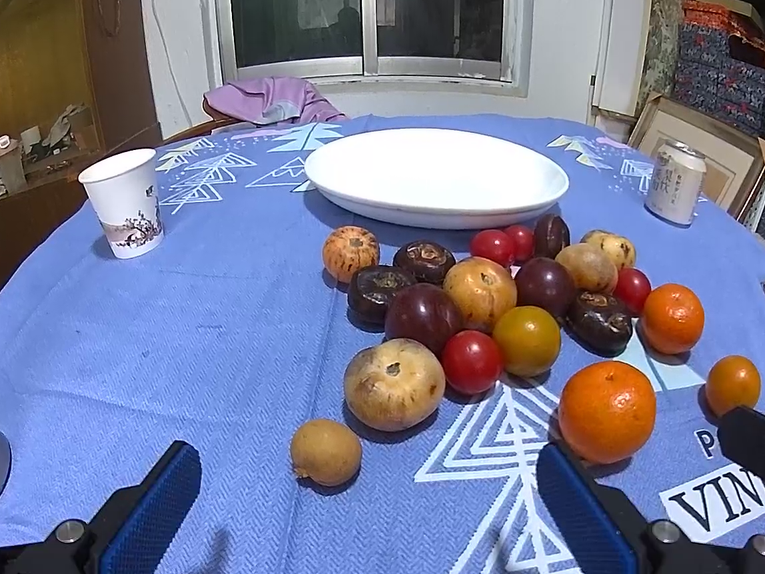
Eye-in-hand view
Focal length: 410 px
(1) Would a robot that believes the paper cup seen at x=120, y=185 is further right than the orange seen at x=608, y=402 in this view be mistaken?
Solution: Yes
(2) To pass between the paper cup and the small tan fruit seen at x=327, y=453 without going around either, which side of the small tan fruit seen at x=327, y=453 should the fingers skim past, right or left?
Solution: Left
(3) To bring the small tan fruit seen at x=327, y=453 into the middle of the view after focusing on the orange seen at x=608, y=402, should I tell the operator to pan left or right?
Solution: Left
